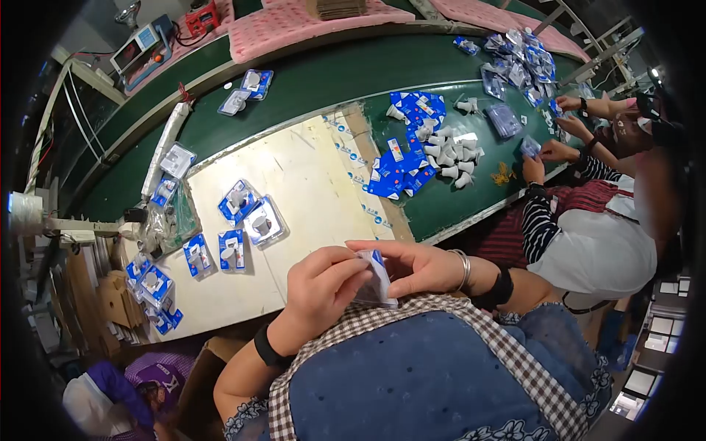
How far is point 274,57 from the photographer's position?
19.45 inches

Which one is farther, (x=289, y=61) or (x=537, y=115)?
(x=537, y=115)

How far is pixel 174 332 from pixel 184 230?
12.44 inches

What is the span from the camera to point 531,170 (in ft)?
1.591

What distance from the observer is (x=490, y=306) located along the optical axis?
0.269 meters

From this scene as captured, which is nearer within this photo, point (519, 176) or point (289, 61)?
point (289, 61)

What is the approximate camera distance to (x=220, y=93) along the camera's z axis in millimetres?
499

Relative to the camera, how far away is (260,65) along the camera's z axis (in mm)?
490

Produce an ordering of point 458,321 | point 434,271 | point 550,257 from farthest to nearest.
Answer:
point 550,257 > point 434,271 > point 458,321

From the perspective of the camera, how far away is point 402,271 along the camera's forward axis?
29.3 cm

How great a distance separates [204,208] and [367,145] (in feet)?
1.426

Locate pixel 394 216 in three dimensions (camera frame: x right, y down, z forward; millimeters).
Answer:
(96, -8, 518)

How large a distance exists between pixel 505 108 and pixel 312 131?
0.612 m

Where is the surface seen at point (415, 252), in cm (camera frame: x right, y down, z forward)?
(7.2, 3.8, 25.3)

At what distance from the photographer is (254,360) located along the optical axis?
0.237 meters

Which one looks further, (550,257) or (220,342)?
(220,342)

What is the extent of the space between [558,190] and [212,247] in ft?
3.134

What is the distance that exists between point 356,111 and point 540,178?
535mm

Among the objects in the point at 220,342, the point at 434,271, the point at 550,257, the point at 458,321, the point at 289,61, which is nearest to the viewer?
the point at 458,321

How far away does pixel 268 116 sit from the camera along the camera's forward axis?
51.2 cm

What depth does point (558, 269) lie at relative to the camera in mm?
323

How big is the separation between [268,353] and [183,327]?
43.9 cm

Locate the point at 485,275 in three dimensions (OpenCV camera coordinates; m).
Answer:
(0.173, 0.073, 0.252)
